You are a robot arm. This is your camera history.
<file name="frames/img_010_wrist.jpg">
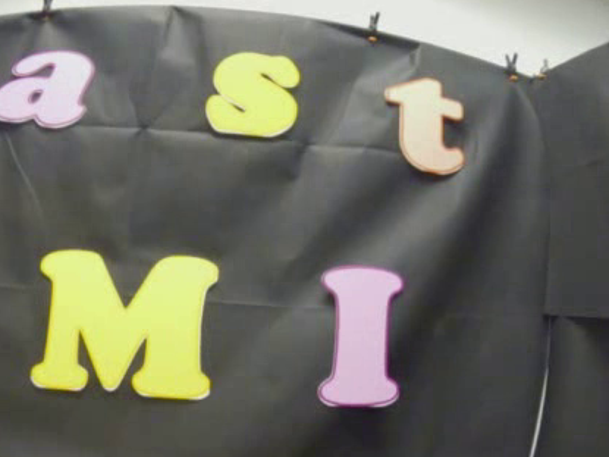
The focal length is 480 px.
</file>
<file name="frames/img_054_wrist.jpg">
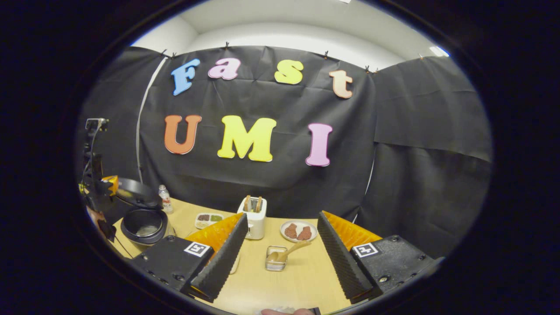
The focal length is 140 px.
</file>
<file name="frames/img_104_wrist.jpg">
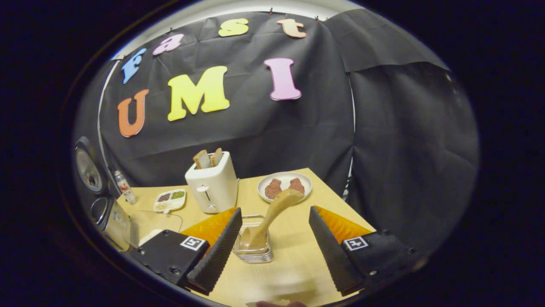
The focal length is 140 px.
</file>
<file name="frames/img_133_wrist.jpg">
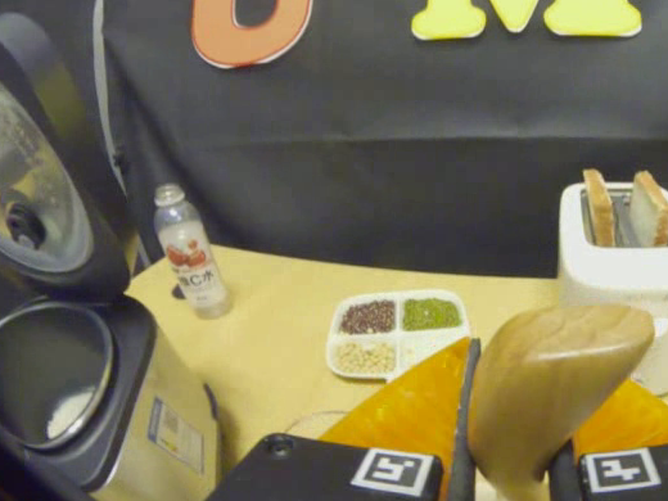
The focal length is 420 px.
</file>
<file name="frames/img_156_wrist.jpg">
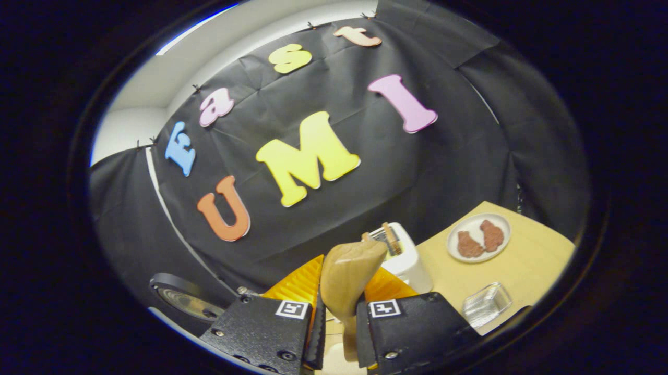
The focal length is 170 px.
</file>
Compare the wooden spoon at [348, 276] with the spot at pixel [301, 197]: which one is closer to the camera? The wooden spoon at [348, 276].
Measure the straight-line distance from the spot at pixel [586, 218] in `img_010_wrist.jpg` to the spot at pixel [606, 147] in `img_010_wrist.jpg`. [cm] 20.2 centimetres.
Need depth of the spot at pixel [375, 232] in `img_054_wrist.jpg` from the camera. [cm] 69.7 centimetres.
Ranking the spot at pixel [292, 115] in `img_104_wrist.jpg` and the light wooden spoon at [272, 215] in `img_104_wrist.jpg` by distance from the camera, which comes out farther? The spot at pixel [292, 115] in `img_104_wrist.jpg`.
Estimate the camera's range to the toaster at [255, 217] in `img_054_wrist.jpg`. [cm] 54.9 centimetres.
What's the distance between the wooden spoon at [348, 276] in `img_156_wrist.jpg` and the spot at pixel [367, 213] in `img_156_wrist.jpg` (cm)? 56.4 centimetres.
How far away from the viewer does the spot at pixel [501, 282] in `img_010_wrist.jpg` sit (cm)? 100.6 centimetres.
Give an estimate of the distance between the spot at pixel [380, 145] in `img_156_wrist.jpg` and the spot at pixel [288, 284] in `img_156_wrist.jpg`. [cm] 60.4 centimetres.
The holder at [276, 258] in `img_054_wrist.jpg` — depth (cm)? 37.0 centimetres.
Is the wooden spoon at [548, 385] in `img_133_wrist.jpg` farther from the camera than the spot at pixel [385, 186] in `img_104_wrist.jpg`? Nope.
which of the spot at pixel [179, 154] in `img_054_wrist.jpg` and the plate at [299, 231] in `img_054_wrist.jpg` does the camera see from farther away The spot at pixel [179, 154] in `img_054_wrist.jpg`.
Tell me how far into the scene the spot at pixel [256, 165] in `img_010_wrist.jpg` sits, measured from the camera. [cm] 101.2 centimetres.
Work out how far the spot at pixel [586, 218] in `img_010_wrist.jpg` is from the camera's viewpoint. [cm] 94.5 centimetres.
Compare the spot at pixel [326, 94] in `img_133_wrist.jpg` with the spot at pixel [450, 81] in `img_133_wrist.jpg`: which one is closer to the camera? The spot at pixel [450, 81] in `img_133_wrist.jpg`.
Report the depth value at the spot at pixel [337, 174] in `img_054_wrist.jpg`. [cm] 91.9 centimetres.
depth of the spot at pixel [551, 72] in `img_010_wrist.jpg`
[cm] 113.8 centimetres.
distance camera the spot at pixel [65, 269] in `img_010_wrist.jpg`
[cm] 86.4 centimetres.
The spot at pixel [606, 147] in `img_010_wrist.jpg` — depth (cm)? 92.3 centimetres.
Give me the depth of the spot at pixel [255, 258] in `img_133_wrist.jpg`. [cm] 73.5 centimetres.
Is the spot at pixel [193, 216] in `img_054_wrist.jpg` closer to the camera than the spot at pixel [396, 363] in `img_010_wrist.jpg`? Yep.
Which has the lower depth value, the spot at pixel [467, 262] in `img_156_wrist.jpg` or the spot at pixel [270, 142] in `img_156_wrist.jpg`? The spot at pixel [467, 262] in `img_156_wrist.jpg`.
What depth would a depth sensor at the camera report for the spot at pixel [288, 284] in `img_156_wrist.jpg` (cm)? 8.7 centimetres.
